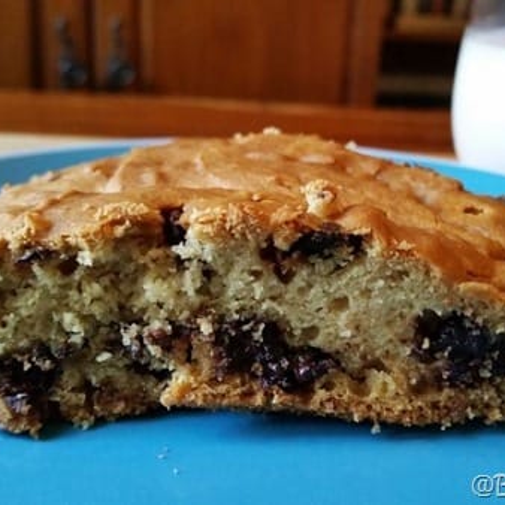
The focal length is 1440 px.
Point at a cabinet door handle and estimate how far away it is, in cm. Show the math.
Location: (118, 59)
Endpoints: (115, 17), (120, 90)
Span in the image = sqrt((120 - 115)**2 + (90 - 17)**2) = 73 px
Physical span ~ 9.5 cm
Distance = focal length * physical span / span in the image = 1440 * 9.5 / 73 = 187.4 cm
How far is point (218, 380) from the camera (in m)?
0.715
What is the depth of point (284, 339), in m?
0.717
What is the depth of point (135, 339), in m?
0.719
